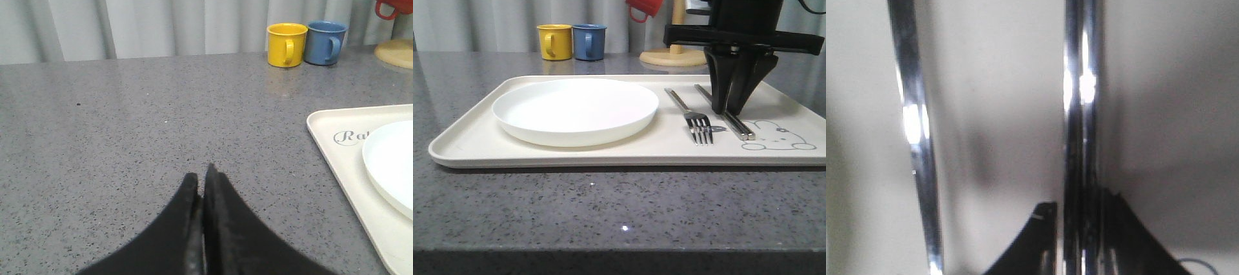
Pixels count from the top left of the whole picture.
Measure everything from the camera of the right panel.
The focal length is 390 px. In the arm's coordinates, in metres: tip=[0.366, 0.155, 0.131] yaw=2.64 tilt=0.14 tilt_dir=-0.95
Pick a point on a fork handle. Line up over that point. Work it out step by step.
Fork handle: at (909, 100)
Going straight down, the gripper lands at: (1087, 216)
Gap right in the picture ≈ -0.052 m
Gap up in the picture ≈ 0.037 m
Picture right, in the arm's axes = (cos(yaw), sin(yaw)) = (cos(2.64), sin(2.64)) = (-0.877, 0.481)
Picture up, in the arm's axes = (-sin(yaw), cos(yaw)) = (-0.481, -0.877)
Move = gap right * picture right + gap up * picture up = -0.052 * (-0.877, 0.481) + 0.037 * (-0.481, -0.877) = (0.028, -0.057) m
Target = tip + move = (0.366, 0.155) + (0.028, -0.057) = (0.394, 0.098) m
Length of the move = sqrt(0.028^2 + (-0.057)^2) = 0.064 m
Lined up to begin with (within 0.02 m)? 0.064 >= 0.02, so no
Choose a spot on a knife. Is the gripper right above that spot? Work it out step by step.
Knife: at (1081, 60)
Going straight down, the gripper lands at: (1087, 216)
Gap right in the picture ≈ -0.001 m
Gap up in the picture ≈ 0.048 m
Picture right, in the arm's axes = (cos(yaw), sin(yaw)) = (cos(2.64), sin(2.64)) = (-0.877, 0.481)
Picture up, in the arm's axes = (-sin(yaw), cos(yaw)) = (-0.481, -0.877)
Move = gap right * picture right + gap up * picture up = -0.001 * (-0.877, 0.481) + 0.048 * (-0.481, -0.877) = (-0.022, -0.043) m
Target = tip + move = (0.366, 0.155) + (-0.022, -0.043) = (0.344, 0.112) m
Length of the move = sqrt((-0.022)^2 + (-0.043)^2) = 0.048 m
Lined up (within 0.02 m)? 0.048 >= 0.02, so no
